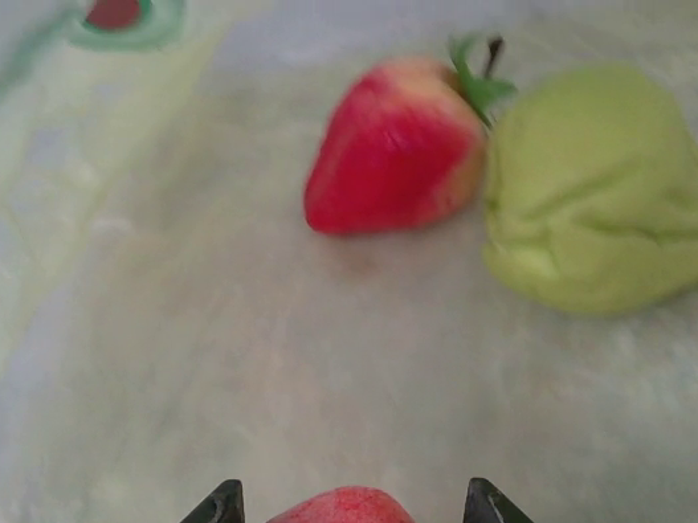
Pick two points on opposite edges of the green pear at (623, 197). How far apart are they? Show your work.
True size ≈ 6.8 cm
Edges: (623, 64), (623, 311)
Apparent size = 311 - 64 = 247 px
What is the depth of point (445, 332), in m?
0.178
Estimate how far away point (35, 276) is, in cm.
25.2
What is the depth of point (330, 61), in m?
0.275
